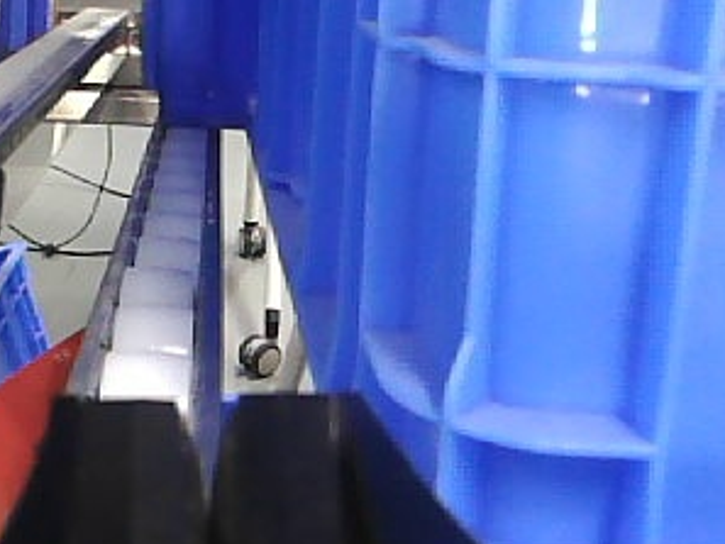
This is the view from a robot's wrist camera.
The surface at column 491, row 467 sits 0.212 meters from the camera.
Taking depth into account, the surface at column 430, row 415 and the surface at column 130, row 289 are 0.243 meters apart.
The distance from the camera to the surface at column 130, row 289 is 0.432 meters.
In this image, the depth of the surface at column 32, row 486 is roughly 0.093 meters.
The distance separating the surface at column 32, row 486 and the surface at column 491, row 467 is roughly 0.129 meters.
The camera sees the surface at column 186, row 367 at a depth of 0.352 meters.
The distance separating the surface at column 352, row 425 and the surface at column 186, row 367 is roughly 0.249 meters.
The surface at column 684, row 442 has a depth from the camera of 0.213 meters.
